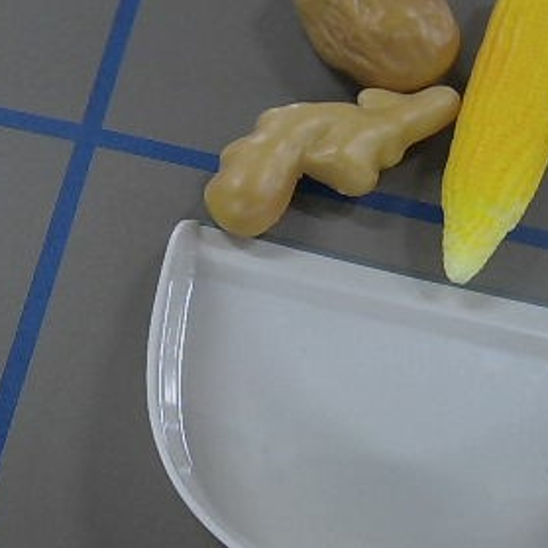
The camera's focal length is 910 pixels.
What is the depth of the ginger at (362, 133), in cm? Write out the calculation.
Actual size ≈ 13.2 cm
Opposite edges: (204, 194), (457, 98)
Apparent size = √((457 − 204)² + (194 − 98)²) = 271 px
Distance = focal length × actual size ÷ apparent size = 910 × 13.2 ÷ 271 = 44.3 cm
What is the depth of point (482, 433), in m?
0.409
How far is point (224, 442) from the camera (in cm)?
40.1
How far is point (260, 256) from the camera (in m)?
0.426
